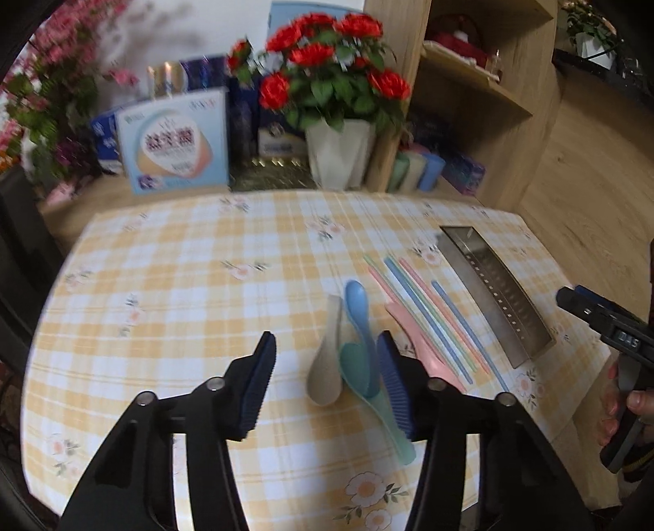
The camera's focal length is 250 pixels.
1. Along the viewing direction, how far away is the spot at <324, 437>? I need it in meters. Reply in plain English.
In this image, the depth of the spot at <324, 437> is roughly 0.206 m.
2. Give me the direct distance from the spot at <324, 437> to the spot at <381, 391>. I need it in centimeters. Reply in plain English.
From the spot at <324, 437> to the spot at <381, 391> it is 7.6 cm.
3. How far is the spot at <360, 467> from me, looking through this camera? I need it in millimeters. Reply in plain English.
The spot at <360, 467> sits 186 mm from the camera.
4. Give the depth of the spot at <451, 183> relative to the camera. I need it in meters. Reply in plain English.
The camera sees the spot at <451, 183> at a depth of 0.764 m.
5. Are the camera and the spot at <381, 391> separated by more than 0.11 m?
Yes.
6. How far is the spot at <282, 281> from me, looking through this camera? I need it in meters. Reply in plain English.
The spot at <282, 281> has a depth from the camera of 0.336 m.
